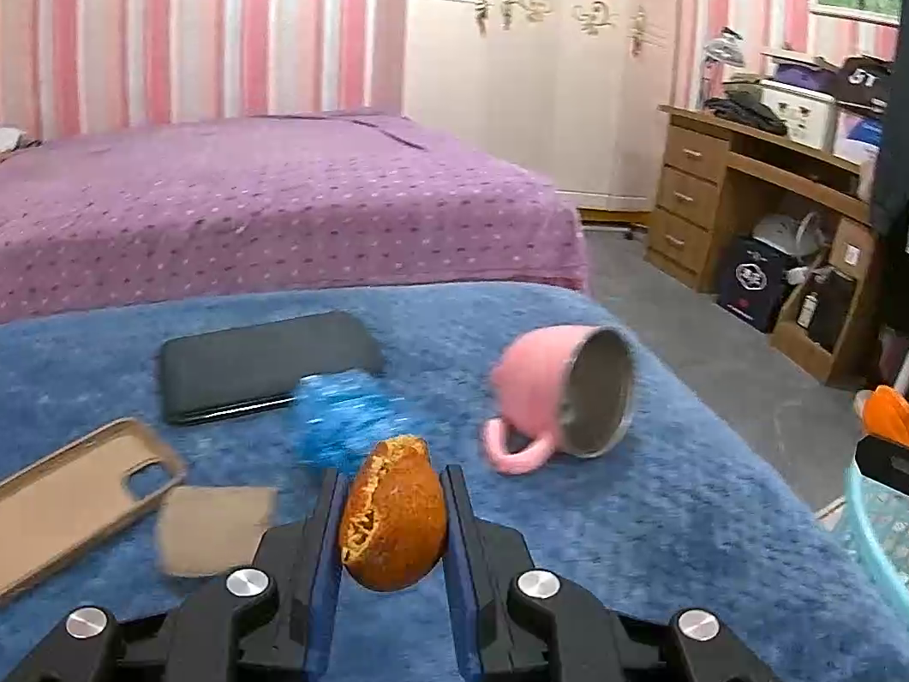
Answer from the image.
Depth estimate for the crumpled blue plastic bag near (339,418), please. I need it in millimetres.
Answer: 269 millimetres
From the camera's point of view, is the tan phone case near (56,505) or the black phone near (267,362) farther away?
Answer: the black phone
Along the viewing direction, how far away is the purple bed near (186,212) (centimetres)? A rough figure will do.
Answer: 89 centimetres
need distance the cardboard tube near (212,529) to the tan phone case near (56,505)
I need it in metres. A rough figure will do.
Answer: 0.11 metres
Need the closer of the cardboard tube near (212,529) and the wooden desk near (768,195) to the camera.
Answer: the cardboard tube
